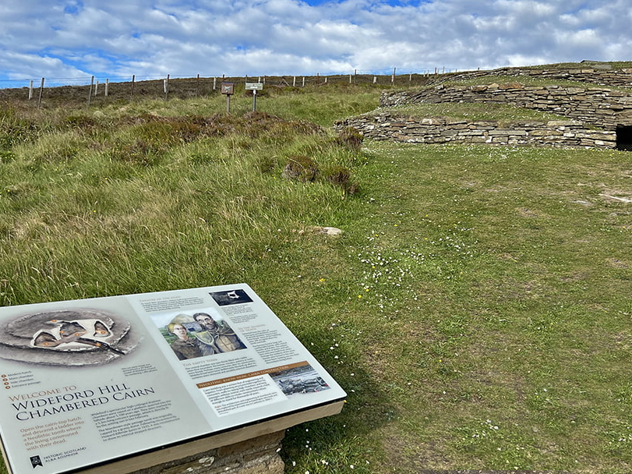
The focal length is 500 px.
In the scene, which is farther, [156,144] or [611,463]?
[156,144]

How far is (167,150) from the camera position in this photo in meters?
10.8

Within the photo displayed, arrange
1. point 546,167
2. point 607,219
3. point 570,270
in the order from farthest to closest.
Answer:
point 546,167
point 607,219
point 570,270

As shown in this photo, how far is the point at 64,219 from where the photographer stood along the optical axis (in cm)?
671

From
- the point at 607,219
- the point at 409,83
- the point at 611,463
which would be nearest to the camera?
the point at 611,463

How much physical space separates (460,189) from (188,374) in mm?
6869

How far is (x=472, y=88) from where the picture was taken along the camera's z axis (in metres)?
16.3

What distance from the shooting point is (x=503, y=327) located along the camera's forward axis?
4369 mm

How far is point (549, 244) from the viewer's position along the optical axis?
598cm

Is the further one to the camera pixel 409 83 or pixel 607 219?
pixel 409 83

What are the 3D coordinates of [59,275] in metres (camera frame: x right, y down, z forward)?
(-2.53, 0.38, 5.17)

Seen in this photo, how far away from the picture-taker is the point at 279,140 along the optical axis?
11.3m

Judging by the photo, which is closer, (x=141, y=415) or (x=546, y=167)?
(x=141, y=415)

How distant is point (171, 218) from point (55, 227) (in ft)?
4.26

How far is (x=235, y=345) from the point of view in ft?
9.45

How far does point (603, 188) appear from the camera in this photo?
8.08 meters

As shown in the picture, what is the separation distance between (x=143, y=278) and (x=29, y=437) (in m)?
3.23

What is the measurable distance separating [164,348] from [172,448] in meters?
0.63

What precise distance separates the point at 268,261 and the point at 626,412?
3.72m

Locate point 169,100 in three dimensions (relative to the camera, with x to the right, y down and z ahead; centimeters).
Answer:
(-722, -675, 2550)

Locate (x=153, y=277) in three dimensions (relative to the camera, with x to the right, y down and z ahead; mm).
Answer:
(-1644, 415, 5234)

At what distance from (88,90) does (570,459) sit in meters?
39.3

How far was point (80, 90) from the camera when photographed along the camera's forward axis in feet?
119
